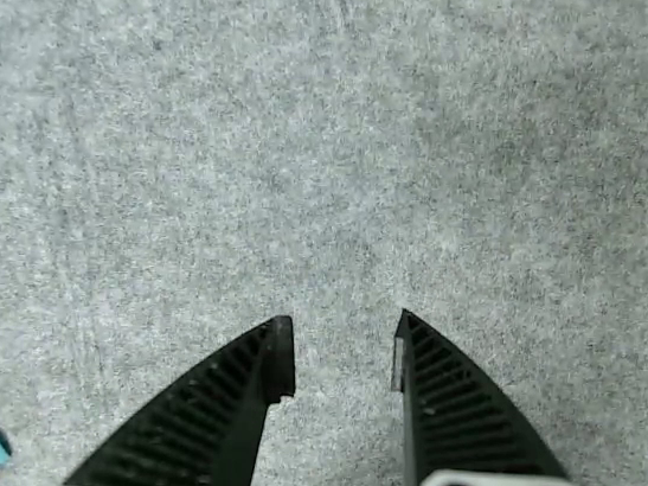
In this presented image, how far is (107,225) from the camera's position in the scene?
22.9 centimetres

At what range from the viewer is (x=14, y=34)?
0.218 metres

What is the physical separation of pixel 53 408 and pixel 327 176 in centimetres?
15.9

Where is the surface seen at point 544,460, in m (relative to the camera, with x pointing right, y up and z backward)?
(0.033, -0.033, -0.083)

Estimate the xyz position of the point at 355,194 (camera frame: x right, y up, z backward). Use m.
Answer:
(0.013, 0.020, -0.226)

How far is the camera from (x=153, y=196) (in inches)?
8.93

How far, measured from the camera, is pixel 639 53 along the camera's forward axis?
0.220 meters

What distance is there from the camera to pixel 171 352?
23.6 cm

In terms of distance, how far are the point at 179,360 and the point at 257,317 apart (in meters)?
0.040

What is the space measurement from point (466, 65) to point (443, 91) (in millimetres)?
13

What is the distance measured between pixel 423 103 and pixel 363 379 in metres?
0.120

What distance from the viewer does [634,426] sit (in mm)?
239

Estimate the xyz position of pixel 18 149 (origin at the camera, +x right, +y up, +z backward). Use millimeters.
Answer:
(-128, 39, -224)

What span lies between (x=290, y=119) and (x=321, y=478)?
158 mm

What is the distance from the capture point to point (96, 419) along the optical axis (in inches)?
9.44

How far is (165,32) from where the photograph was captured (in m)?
0.218

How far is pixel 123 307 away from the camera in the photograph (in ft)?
0.765

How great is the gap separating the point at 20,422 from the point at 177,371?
7.5 cm
